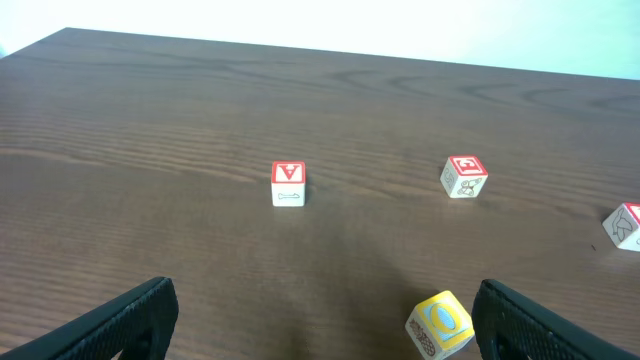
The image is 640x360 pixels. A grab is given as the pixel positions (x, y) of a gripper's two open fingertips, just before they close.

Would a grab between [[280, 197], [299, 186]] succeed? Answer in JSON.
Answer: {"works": false, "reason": "too_narrow"}

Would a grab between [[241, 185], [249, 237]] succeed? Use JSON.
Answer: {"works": false, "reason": "misses"}

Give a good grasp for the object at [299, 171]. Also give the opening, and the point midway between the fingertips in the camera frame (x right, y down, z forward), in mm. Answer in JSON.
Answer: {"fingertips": [[261, 190], [315, 190]], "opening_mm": 51, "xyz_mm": [-32, 9, 312]}

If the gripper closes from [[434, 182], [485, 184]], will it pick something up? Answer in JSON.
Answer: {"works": true}

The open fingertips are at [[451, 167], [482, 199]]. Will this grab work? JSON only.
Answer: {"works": true}

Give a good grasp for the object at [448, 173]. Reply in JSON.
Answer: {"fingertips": [[437, 161], [463, 208]]}

